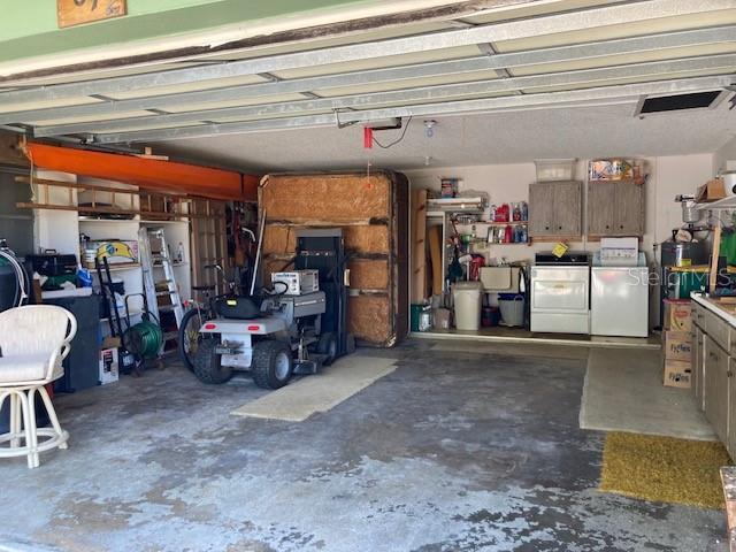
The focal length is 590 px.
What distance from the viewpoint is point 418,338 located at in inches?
335

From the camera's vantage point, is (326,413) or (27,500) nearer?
(27,500)

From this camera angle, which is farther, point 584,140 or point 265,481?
point 584,140

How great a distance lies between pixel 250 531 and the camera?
2871 mm

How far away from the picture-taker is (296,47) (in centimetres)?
292

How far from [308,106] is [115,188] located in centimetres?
347

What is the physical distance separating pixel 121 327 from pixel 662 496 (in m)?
5.52

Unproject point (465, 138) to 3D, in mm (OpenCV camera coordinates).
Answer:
(1086, -1536, 6555)

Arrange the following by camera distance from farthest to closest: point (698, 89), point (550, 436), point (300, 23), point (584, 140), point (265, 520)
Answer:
point (584, 140) > point (550, 436) > point (698, 89) > point (265, 520) > point (300, 23)

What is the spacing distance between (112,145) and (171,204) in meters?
1.67

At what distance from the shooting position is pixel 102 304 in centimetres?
630

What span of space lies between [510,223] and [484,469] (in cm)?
589

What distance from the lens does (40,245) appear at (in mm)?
5711

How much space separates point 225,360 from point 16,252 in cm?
219

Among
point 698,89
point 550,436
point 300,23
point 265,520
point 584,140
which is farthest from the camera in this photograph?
point 584,140

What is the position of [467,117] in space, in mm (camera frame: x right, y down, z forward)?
(929, -1477, 5480)

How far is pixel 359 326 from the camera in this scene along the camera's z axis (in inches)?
314

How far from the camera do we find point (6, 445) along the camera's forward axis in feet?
13.9

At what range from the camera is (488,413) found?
15.7 feet

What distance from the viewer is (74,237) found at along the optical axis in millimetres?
5988

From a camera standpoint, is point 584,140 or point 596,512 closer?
point 596,512

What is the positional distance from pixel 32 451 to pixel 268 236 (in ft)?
16.7

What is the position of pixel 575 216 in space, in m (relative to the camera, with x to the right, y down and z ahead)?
(2.98, -0.85, 8.41)
